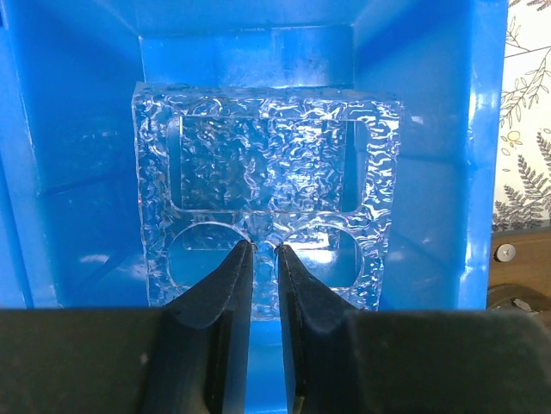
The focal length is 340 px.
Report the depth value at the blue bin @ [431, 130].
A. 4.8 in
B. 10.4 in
A
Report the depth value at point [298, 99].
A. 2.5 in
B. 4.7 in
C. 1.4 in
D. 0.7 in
B
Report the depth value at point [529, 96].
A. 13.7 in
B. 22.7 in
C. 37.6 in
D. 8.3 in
D
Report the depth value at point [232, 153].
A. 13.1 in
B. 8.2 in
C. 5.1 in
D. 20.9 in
C
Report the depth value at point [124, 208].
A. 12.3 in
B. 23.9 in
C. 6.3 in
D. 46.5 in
C
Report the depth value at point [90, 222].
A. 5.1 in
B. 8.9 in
A
